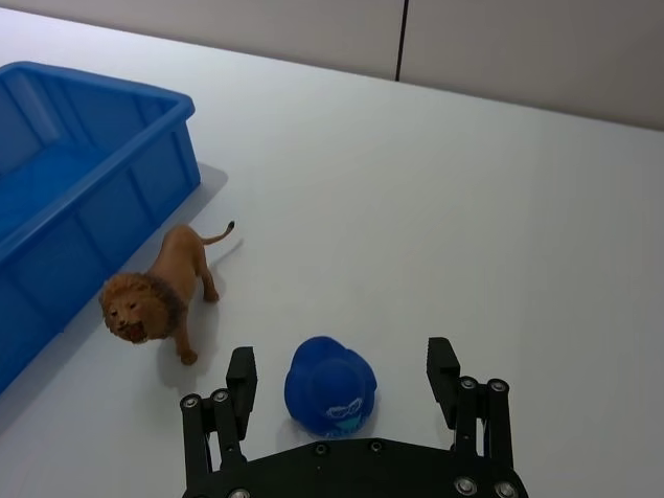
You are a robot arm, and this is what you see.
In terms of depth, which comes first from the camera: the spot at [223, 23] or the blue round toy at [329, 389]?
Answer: the blue round toy at [329, 389]
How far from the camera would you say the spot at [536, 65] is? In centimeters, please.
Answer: 40.8 centimeters
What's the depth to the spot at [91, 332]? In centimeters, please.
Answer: 24.8 centimeters
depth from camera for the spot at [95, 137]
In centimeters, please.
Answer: 35.5 centimeters
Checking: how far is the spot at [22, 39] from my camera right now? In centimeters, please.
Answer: 53.2 centimeters
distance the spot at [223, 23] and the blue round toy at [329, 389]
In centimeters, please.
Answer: 48.2 centimeters
